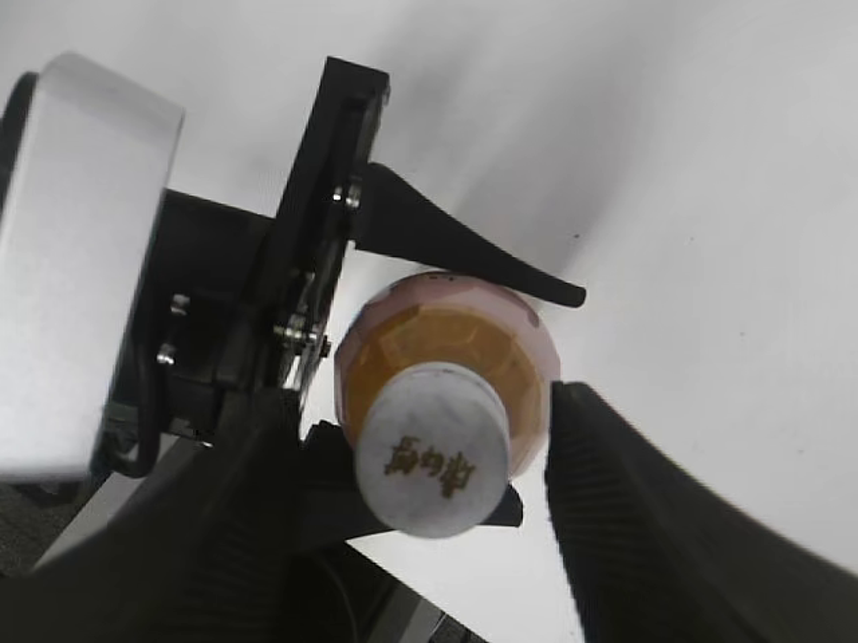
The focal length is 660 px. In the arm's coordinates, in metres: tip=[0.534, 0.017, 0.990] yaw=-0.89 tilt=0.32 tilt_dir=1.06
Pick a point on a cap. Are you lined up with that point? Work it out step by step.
Cap: pixel (432, 452)
Going straight down, the gripper lands at: (426, 434)
Offset right in the picture ~ 0.001 m
Offset up in the picture ~ -0.003 m
Picture right, in the arm's axes = (cos(yaw), sin(yaw)) = (cos(-0.89), sin(-0.89)) = (0.629, -0.777)
Picture up, in the arm's axes = (-sin(yaw), cos(yaw)) = (0.777, 0.629)
Move = offset right * picture right + offset up * picture up = 0.001 * (0.629, -0.777) + (-0.003) * (0.777, 0.629) = (-0.002, -0.003) m
New position = tip + move = (0.534, 0.017) + (-0.002, -0.003) = (0.532, 0.014) m
Distance to move = sqrt((-0.002)**2 + (-0.003)**2) = 0.004 m
Lined up (within 0.02 m)? 0.004 < 0.02, so yes
